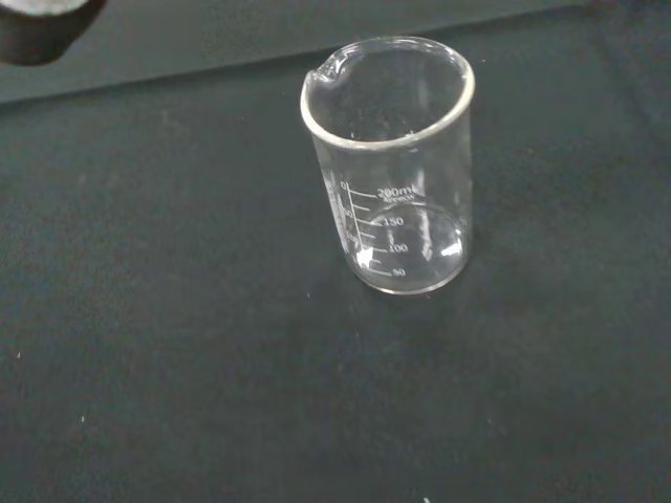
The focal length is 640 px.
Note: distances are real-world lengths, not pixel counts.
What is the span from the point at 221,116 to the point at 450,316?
212 mm

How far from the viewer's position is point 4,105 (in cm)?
46.3

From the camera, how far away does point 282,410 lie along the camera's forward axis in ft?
0.927

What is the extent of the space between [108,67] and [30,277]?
19.0 cm

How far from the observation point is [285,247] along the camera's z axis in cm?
34.1

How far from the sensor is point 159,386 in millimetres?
300

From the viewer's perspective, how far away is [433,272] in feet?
0.991

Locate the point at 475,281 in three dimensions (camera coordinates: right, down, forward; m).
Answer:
(0.066, 0.014, 0.309)

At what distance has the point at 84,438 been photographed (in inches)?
11.37

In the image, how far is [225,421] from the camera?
28.3 cm

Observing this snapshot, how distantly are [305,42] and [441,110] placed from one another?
0.217 meters

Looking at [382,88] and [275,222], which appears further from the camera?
[275,222]

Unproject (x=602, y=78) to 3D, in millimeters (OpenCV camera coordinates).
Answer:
(158, -105, 387)

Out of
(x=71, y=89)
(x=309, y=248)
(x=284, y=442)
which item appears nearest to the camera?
(x=284, y=442)

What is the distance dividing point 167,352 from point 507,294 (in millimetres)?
165

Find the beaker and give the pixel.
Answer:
(393, 168)

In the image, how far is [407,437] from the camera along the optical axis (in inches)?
10.48

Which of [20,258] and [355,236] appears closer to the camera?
[355,236]
